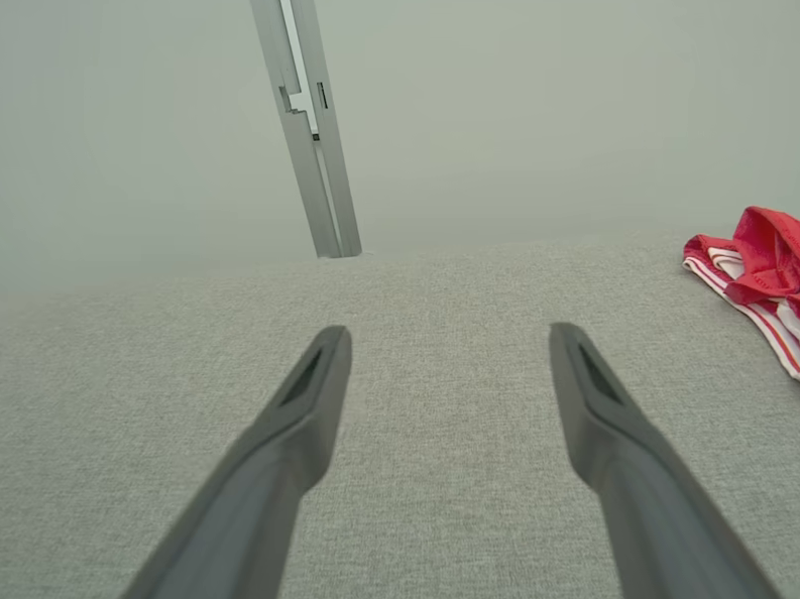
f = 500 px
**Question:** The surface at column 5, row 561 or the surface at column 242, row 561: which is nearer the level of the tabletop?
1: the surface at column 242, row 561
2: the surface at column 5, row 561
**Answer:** 2

